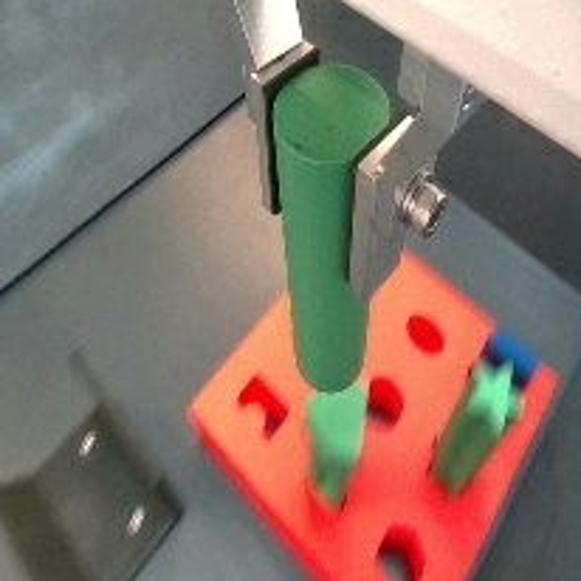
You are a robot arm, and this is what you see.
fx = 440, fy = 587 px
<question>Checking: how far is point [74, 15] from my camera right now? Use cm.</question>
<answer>53.8 centimeters</answer>
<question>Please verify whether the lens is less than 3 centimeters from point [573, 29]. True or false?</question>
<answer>False</answer>
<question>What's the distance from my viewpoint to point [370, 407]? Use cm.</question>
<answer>41.1 centimeters</answer>
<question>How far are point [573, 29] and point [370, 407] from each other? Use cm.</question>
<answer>37.0 centimeters</answer>
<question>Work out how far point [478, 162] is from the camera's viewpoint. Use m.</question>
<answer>0.499 meters</answer>
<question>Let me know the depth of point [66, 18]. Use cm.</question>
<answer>53.4 centimeters</answer>
